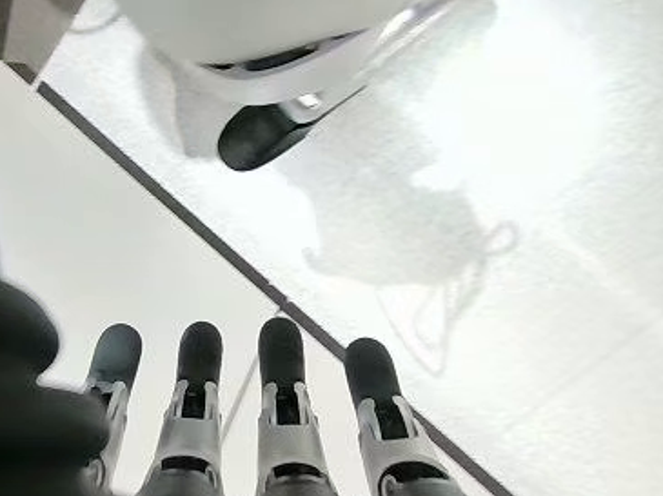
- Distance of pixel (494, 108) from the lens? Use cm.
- Roughly 63.6 cm.
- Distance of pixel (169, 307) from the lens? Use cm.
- Roughly 46.5 cm.
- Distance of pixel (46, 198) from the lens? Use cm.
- Roughly 43.9 cm.
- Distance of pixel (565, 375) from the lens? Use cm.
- Roughly 71.8 cm.
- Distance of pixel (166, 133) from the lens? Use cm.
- Roughly 65.1 cm.
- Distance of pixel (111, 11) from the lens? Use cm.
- Roughly 61.7 cm.
